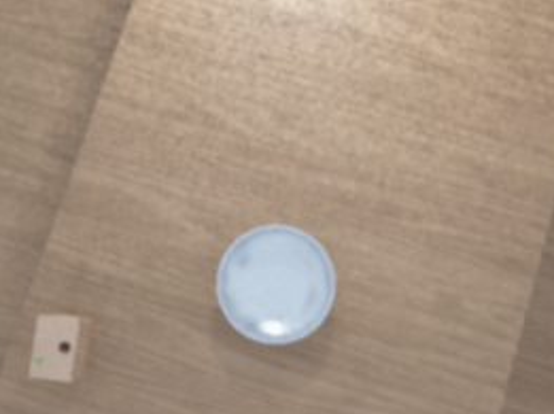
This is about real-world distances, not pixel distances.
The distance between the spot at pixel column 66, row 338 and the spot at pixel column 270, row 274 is 30 centimetres.
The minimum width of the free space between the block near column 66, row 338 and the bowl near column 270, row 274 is 19 centimetres.
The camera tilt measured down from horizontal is 81°.
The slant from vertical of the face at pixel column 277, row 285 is 90°.
